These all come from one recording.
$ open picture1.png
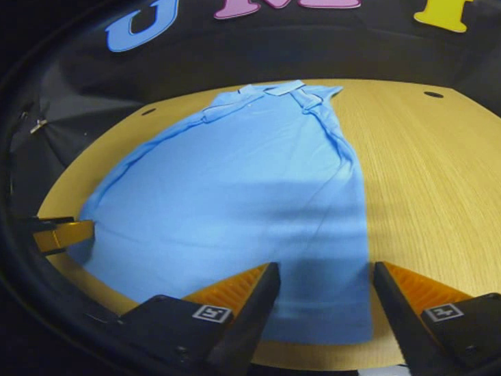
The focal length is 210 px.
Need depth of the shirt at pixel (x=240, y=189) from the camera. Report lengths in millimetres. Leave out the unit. 244
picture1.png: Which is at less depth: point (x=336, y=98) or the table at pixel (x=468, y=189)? table at pixel (x=468, y=189)
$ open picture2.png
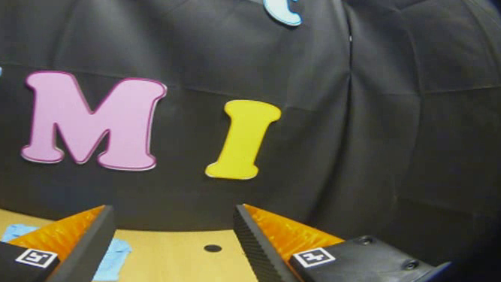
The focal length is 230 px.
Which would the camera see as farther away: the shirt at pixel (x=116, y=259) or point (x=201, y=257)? point (x=201, y=257)
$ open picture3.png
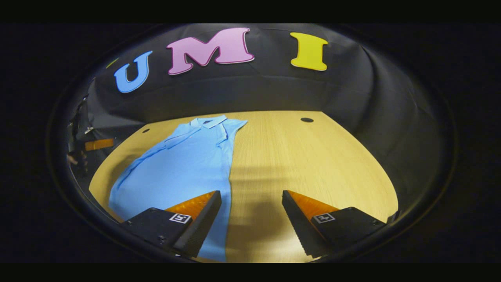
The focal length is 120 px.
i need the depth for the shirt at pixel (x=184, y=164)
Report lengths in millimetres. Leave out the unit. 298
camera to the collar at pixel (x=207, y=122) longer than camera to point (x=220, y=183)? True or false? true
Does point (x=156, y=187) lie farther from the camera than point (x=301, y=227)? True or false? true
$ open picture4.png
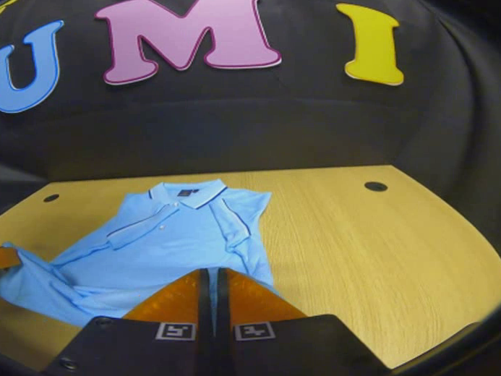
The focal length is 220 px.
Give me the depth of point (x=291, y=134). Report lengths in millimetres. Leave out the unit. 547
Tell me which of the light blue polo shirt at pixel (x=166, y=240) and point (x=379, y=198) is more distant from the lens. point (x=379, y=198)
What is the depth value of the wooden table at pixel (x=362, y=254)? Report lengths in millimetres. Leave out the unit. 292
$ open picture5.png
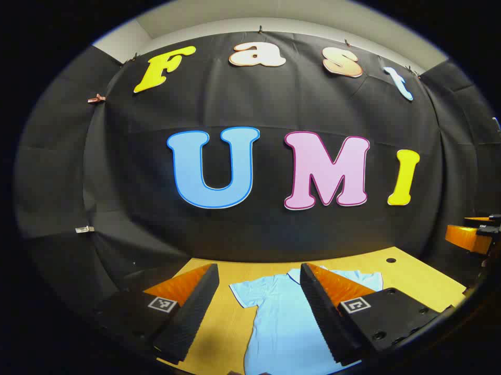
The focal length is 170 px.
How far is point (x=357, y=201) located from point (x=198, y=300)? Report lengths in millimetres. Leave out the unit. 659
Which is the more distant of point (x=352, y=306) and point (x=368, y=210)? point (x=368, y=210)
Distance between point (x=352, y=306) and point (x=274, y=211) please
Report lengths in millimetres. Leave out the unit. 542
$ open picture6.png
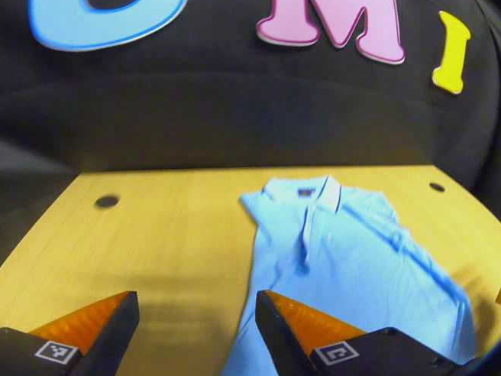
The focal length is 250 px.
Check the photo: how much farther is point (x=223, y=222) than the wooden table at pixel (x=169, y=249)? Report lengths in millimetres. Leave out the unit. 68
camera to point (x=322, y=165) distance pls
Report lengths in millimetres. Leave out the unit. 586
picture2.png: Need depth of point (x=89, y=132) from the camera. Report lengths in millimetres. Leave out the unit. 472
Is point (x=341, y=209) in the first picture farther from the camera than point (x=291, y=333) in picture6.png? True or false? true
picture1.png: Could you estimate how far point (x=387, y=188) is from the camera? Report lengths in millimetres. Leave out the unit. 184
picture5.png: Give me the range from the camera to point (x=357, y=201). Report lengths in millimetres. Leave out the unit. 563
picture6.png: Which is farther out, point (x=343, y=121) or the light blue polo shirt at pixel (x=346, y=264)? point (x=343, y=121)
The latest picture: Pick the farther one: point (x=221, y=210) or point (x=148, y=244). point (x=221, y=210)
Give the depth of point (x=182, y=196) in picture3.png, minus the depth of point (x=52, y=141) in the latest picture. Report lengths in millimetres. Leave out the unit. -190
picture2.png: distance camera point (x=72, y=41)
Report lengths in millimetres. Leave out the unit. 392
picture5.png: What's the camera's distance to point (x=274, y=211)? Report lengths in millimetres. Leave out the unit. 592
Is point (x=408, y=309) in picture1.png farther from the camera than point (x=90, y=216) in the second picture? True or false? false
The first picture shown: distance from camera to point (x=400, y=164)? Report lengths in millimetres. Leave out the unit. 202
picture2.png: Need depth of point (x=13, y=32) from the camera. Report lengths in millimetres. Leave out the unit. 273
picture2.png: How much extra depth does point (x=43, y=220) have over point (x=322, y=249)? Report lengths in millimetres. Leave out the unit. 385
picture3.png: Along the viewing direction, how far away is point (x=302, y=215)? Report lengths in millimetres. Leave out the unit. 82
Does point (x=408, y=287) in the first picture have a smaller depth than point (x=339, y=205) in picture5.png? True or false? true
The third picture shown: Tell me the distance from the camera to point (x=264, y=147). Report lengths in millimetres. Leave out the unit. 341
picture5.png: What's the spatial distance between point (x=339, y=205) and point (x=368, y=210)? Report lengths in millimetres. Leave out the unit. 152
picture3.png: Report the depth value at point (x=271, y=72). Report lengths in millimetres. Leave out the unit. 407
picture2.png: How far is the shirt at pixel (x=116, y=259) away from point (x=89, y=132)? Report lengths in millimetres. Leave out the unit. 443
